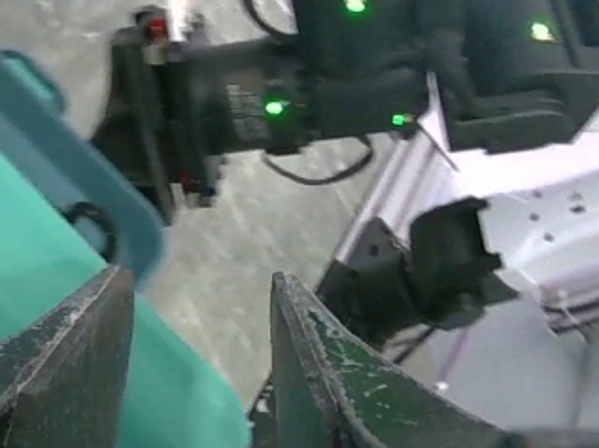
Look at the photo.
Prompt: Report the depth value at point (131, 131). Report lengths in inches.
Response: 14.3

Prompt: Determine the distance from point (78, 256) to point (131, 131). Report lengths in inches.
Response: 8.3

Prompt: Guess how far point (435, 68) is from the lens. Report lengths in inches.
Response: 13.0

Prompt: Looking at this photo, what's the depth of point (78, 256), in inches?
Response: 6.3

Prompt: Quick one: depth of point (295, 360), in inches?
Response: 4.0

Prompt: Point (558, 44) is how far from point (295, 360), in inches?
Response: 11.1

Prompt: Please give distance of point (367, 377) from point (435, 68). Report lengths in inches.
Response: 10.2

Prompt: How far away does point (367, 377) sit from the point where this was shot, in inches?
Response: 3.6

